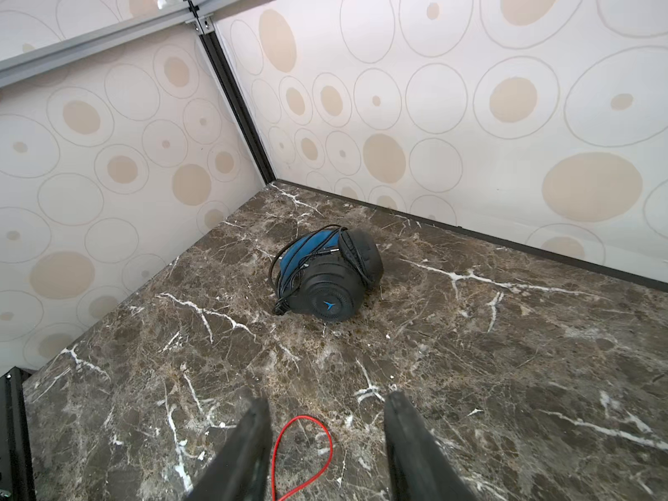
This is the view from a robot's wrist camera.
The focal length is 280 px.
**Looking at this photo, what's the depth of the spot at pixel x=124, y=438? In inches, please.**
around 16.5 inches

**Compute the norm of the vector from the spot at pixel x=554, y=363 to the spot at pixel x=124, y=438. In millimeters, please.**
around 605 millimeters

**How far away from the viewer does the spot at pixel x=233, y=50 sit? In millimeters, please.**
around 673 millimeters

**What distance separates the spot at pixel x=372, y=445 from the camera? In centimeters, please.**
around 33.8 centimeters

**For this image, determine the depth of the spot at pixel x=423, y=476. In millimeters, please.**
around 62 millimeters

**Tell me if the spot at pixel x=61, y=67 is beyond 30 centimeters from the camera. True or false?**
true

